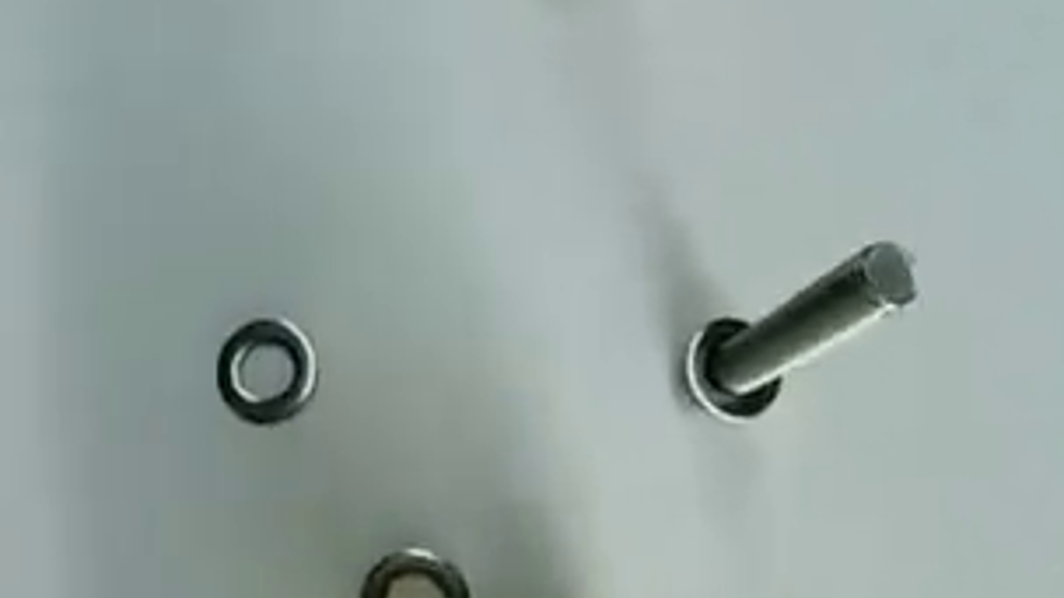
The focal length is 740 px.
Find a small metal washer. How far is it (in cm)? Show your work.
Pixel: (267, 333)
Opposite edges: (267, 319), (267, 424)
Size in pixels = 424 - 319 = 105 px
Real size ~ 2.0 cm
Distance = focal length * real size / size in pixels = 740 * 2.0 / 105 = 14.1 cm
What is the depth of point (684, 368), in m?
0.14
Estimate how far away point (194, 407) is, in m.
0.13
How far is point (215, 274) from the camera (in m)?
0.14
